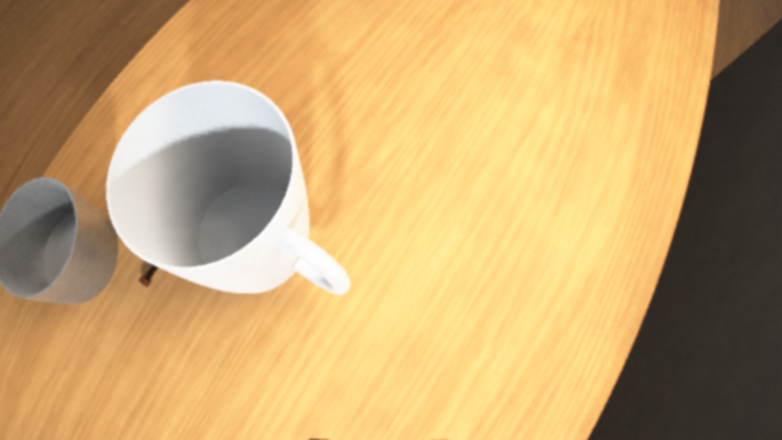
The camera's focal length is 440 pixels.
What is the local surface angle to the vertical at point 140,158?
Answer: About 0°.
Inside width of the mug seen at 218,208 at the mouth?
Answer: About 9.7 cm.
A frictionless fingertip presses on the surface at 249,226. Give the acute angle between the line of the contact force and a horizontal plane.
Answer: About 90°.
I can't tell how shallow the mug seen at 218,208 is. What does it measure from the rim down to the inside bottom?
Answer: About 12.7 cm.
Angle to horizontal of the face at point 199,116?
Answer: About 89°.
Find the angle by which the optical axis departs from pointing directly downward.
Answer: About 18°.
